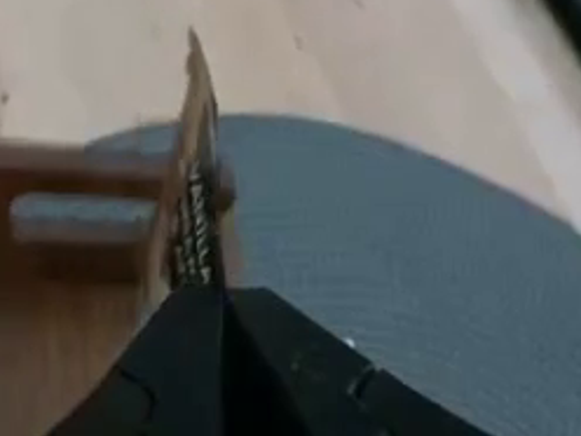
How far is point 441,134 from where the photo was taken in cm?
34.0

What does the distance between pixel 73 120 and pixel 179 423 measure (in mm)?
211

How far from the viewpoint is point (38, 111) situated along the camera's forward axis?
25.3cm

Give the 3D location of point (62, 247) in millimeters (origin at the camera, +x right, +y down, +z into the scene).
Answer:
(-60, 8, 195)

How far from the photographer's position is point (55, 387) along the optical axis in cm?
19.9

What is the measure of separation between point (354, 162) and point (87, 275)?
0.428ft

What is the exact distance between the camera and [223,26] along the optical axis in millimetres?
319

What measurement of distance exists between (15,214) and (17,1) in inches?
5.00

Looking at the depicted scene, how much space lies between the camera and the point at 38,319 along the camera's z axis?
0.20 meters

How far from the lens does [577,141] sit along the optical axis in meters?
0.38

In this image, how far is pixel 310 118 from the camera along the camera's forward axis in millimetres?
310

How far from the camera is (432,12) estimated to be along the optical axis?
39.0 centimetres

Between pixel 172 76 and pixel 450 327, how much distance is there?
0.14 m

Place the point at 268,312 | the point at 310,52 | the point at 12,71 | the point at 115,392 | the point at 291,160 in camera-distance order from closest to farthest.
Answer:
1. the point at 115,392
2. the point at 268,312
3. the point at 12,71
4. the point at 291,160
5. the point at 310,52

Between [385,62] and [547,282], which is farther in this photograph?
[385,62]

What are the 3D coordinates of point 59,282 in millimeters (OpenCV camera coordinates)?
(-64, 18, 207)

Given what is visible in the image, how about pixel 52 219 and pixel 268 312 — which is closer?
pixel 268 312

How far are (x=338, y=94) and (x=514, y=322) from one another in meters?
0.11

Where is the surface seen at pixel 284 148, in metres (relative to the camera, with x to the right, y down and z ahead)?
(-0.003, -0.026, 0.292)

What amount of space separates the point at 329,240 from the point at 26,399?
0.405ft

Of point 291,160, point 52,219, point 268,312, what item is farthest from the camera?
point 291,160

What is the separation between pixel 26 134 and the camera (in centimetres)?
24.6

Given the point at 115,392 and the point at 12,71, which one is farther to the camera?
the point at 12,71
